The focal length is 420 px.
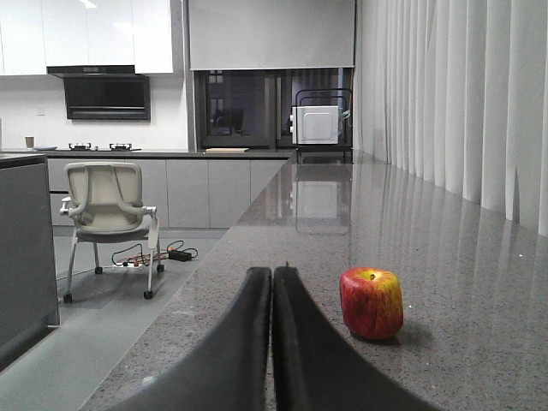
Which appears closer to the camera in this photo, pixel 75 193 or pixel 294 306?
pixel 294 306

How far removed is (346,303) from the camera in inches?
17.26

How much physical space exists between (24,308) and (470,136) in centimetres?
208.0

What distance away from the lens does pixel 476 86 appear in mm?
1200

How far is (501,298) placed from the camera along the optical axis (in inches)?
21.35

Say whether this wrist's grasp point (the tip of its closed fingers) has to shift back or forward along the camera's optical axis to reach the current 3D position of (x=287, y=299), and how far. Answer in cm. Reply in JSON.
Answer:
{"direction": "back", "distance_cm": 2.5}

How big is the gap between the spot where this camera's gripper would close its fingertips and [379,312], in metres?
0.33

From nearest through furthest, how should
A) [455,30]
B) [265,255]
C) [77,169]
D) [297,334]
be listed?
[297,334] → [265,255] → [455,30] → [77,169]

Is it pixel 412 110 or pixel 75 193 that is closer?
pixel 412 110

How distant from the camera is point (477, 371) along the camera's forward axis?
38.0 cm

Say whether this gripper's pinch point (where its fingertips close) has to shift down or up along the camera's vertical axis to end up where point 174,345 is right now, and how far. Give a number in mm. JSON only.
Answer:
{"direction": "down", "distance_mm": 127}

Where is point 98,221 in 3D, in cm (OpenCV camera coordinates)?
(-108.5, 17.8, 264.8)

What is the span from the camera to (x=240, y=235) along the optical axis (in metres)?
0.89

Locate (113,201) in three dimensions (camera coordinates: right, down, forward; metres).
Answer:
(-0.970, 0.054, 2.580)

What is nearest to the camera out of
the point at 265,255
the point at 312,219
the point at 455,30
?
the point at 265,255

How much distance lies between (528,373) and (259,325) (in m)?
0.39

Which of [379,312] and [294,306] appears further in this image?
[379,312]

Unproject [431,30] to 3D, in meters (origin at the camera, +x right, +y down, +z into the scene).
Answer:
(0.621, -0.637, 1.667)

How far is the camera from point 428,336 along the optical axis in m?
0.44

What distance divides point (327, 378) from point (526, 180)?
105.1cm

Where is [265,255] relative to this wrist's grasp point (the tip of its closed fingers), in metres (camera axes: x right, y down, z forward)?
(-0.015, 0.080, 0.621)

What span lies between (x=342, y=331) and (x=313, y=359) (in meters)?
0.40

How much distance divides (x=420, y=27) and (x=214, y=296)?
1651 mm

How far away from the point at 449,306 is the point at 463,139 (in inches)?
37.86

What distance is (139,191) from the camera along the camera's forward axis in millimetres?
2612

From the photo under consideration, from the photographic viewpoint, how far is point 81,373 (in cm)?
186.9

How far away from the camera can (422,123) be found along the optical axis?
72.30 inches
